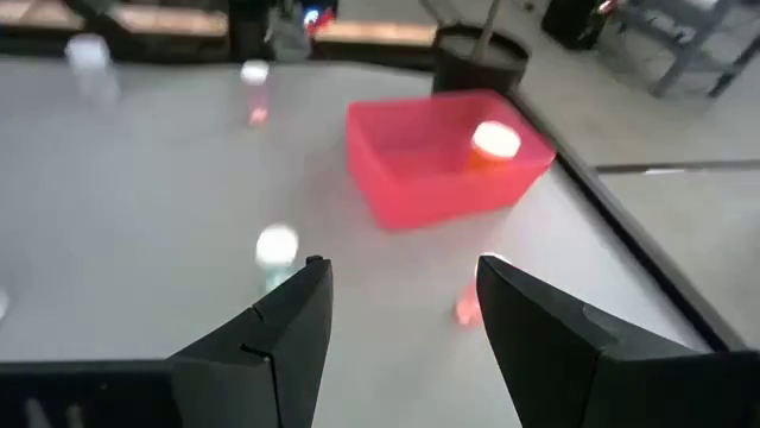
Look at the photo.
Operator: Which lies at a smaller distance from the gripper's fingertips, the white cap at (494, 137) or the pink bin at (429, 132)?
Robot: white cap
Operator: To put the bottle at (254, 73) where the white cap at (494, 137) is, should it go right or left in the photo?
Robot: right
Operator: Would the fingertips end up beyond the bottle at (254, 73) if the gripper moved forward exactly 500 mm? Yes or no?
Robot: yes
